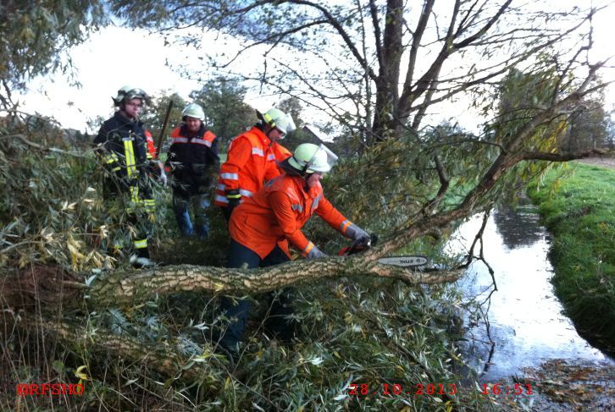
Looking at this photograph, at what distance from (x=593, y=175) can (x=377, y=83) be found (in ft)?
39.0

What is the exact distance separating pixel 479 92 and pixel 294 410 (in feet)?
13.3

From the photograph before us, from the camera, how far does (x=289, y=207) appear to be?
3.50m

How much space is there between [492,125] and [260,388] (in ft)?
9.64

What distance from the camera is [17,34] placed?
11.2 feet

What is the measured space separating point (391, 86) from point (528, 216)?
299 inches

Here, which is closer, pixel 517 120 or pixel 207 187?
pixel 517 120

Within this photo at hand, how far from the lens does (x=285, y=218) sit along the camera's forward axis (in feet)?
11.5

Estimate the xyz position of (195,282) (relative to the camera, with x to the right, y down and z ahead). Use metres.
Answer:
(-0.68, 0.46, 3.03)

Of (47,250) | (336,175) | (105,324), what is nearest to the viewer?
(47,250)

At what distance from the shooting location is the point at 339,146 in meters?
5.68

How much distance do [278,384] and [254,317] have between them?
4.35 feet

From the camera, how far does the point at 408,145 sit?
15.7ft

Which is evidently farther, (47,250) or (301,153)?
(301,153)

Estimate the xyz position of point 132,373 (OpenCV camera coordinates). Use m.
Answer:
(-0.99, 0.95, 2.82)

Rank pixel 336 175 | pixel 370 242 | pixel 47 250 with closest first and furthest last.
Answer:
pixel 47 250 < pixel 370 242 < pixel 336 175

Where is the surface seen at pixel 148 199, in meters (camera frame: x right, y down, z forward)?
(-1.38, -0.06, 4.33)

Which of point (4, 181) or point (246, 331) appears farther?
point (246, 331)

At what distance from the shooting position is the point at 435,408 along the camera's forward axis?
10.1 ft

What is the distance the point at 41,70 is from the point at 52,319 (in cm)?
225

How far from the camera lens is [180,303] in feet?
12.7

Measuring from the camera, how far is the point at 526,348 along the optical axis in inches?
199

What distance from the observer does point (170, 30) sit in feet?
20.4
